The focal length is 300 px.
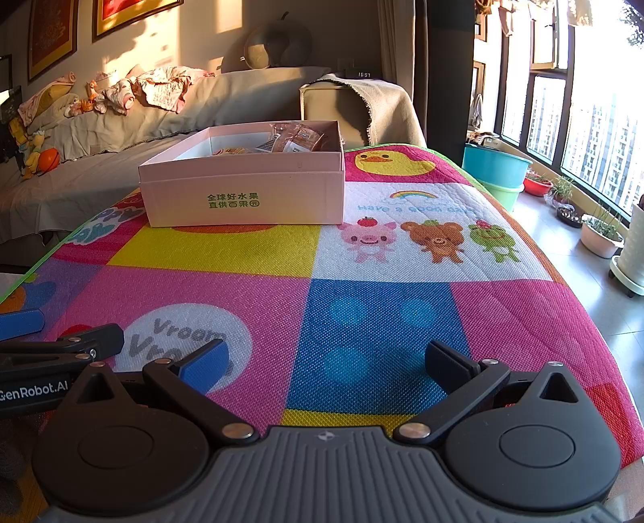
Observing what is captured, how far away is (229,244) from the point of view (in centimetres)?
24.1

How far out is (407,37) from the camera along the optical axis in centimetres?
74.0

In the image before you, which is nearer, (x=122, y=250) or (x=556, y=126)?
(x=122, y=250)

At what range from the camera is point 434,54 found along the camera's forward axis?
0.845 metres

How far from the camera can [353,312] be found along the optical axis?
17.5cm

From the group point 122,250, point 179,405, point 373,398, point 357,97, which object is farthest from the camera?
point 357,97

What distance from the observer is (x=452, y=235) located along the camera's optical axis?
0.242 metres

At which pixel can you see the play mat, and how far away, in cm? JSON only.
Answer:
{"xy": [374, 322], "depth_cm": 16.8}

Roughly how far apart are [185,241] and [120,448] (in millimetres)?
230

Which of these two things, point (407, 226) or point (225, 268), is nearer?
point (225, 268)

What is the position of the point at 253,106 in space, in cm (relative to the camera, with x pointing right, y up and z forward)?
(-31.1, 70.8, 111.6)

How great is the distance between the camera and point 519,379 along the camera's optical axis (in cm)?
7.6

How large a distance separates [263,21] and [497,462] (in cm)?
166.5

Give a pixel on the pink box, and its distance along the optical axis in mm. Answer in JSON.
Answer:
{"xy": [246, 197], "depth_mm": 250}

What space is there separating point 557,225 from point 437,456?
7.260 feet

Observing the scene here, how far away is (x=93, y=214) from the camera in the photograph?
77.6 centimetres

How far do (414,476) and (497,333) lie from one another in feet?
0.453

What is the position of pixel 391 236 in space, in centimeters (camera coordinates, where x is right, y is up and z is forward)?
(5.4, 2.9, 24.6)

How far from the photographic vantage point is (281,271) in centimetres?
21.0
